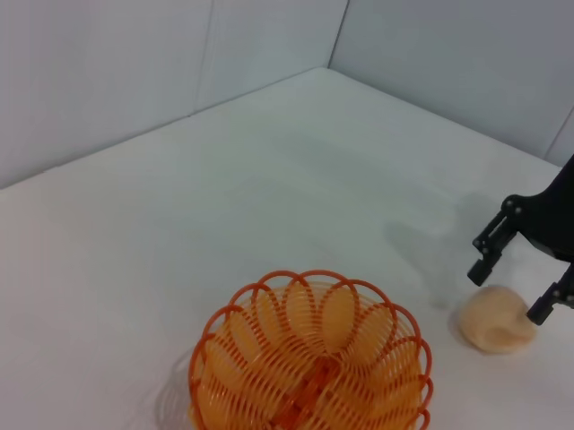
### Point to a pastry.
(495, 321)

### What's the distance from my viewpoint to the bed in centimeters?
No bed in this image.

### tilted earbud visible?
Nope.

